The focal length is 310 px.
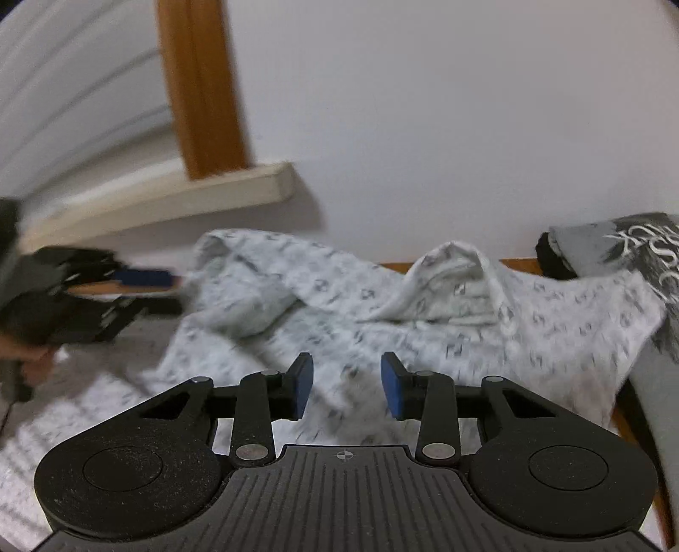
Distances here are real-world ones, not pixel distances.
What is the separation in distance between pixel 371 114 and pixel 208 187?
0.17 m

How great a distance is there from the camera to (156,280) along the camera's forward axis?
22.1cm

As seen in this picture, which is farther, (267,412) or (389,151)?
(389,151)

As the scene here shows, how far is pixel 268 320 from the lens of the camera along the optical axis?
224 mm

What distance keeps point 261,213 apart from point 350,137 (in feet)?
0.41

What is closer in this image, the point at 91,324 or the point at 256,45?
the point at 91,324

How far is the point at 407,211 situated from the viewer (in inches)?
12.04

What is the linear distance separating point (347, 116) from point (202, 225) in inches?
8.11

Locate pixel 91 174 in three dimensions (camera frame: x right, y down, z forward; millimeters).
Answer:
(-435, -197, 380)

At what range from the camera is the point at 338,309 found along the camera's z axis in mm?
225

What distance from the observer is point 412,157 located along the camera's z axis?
27.5 centimetres

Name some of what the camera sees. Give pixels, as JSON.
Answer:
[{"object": "white hooded garment", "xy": [446, 340]}, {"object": "grey printed shirt", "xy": [628, 246]}]

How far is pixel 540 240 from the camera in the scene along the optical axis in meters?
0.29

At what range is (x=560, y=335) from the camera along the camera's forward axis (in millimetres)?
161

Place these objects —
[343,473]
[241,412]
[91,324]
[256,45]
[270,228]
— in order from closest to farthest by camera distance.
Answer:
[343,473]
[241,412]
[91,324]
[256,45]
[270,228]

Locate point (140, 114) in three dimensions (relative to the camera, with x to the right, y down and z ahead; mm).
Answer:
(-291, -248, 322)

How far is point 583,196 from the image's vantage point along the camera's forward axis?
0.859ft

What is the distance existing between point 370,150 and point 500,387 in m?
0.25
